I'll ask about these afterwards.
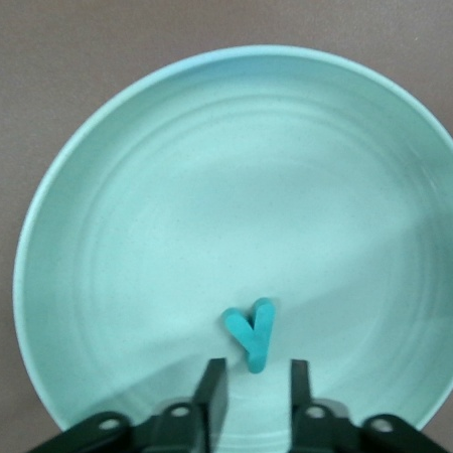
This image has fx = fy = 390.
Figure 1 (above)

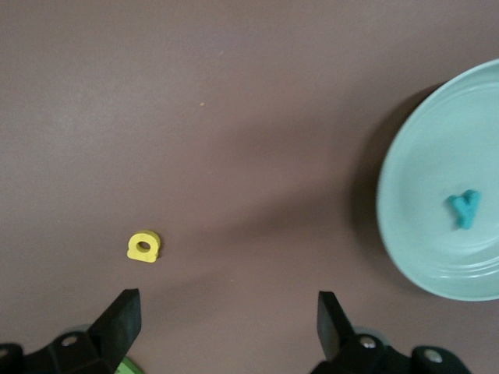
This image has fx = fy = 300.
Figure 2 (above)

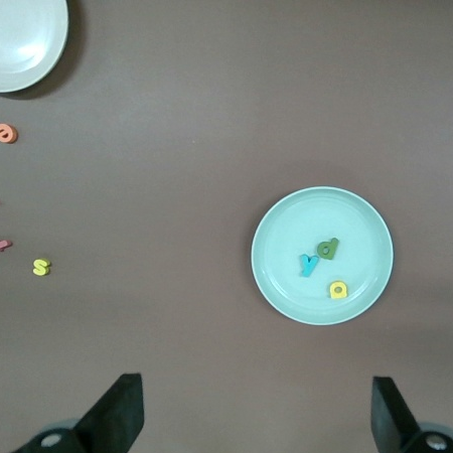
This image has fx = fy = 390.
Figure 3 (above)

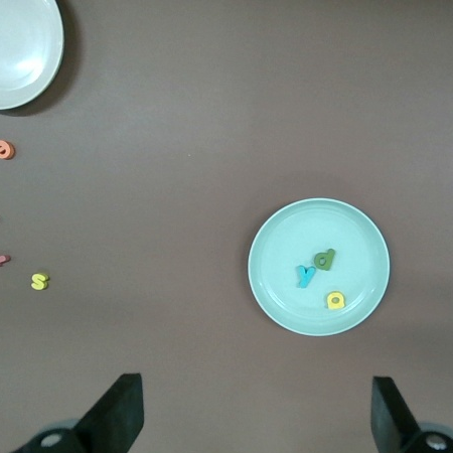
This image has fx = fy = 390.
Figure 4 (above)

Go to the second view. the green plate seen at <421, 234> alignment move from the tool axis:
Right by 0.161 metres, up by 0.007 metres
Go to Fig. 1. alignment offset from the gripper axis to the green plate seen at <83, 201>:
Left by 0.067 metres, up by 0.077 metres
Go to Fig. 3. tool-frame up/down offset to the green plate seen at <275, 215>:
Up by 0.053 metres
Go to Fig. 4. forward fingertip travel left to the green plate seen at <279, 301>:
0.404 metres
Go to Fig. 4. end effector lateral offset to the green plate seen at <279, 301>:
Right by 0.004 metres
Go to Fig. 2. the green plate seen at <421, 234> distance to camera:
0.263 metres
